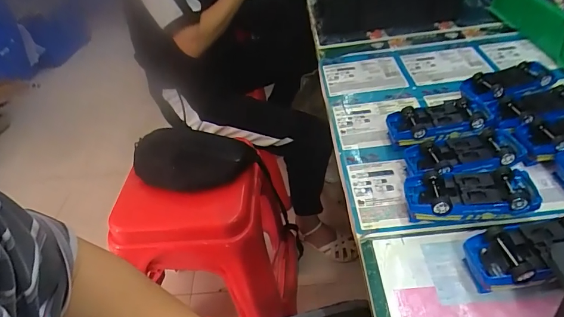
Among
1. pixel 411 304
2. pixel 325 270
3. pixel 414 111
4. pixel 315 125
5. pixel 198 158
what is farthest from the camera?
pixel 325 270

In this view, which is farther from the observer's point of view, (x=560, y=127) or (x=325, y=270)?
(x=325, y=270)

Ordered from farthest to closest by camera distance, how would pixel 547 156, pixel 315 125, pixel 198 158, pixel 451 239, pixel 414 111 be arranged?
pixel 315 125 → pixel 198 158 → pixel 414 111 → pixel 547 156 → pixel 451 239

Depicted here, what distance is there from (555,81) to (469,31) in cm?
30.9

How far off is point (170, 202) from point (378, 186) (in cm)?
49.9

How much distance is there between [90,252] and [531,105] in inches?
23.93

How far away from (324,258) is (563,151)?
89.5cm

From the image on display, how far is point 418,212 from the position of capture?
1.350 ft

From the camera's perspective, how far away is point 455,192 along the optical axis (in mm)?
422

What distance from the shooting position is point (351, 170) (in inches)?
20.17

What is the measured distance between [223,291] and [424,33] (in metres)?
0.948

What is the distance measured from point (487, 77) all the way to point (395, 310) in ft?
1.438

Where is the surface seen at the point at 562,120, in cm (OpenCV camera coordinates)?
(37.6, -5.1, 50.7)

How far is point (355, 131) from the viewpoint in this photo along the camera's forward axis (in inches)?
22.92

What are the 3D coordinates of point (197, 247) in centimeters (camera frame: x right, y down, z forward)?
(-17.2, 18.0, 76.7)

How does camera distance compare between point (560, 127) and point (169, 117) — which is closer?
point (560, 127)

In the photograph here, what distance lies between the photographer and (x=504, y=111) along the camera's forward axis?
0.546 meters

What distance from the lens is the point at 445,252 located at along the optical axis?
405mm

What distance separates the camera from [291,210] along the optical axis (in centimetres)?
141.4

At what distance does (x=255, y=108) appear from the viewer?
1.170 m

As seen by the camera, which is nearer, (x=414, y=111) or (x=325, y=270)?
(x=414, y=111)

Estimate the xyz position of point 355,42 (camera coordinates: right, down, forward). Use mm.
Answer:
(172, -273, 886)

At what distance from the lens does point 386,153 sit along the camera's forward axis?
536 mm
